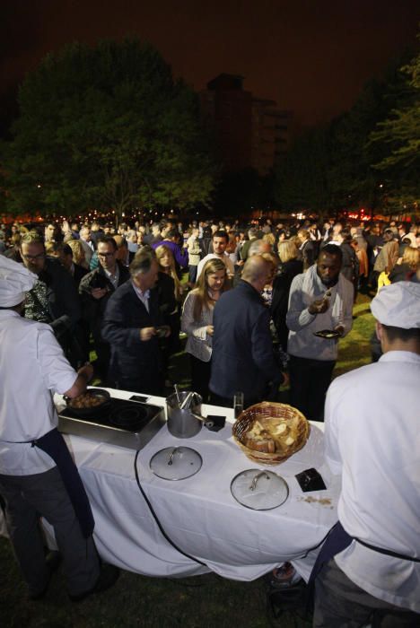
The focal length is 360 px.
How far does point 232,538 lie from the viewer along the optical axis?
2.15m

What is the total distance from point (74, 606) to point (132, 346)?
2105mm

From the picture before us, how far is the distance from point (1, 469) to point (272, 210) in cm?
5860

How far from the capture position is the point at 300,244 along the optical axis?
369 inches

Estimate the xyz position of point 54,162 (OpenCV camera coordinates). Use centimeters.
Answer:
(-1035, -1005, 2391)

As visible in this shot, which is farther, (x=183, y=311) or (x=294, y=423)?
(x=183, y=311)

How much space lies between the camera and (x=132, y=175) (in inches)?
1015

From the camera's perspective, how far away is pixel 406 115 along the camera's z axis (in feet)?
61.8

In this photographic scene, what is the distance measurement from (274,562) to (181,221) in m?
41.9

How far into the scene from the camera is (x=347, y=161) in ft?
110

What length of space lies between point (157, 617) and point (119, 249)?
5439 millimetres

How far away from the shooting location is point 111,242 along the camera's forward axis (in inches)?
193

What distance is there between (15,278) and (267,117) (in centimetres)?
8401

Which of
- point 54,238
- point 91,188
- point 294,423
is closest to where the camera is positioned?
point 294,423

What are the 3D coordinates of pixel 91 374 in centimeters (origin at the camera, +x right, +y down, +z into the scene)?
(-85, 43, 256)

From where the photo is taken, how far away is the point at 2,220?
40438 millimetres

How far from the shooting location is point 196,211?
49.6m

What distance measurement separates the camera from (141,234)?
13570 mm

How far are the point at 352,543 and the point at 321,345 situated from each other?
244 cm

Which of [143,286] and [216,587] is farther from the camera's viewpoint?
[143,286]

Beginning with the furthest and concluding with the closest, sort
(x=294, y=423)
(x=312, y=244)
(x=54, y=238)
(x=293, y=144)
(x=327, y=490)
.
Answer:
(x=293, y=144) > (x=54, y=238) > (x=312, y=244) > (x=294, y=423) > (x=327, y=490)

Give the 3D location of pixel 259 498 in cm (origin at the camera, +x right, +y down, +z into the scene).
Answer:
(29, 108, 210)

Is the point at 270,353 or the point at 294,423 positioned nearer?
the point at 294,423
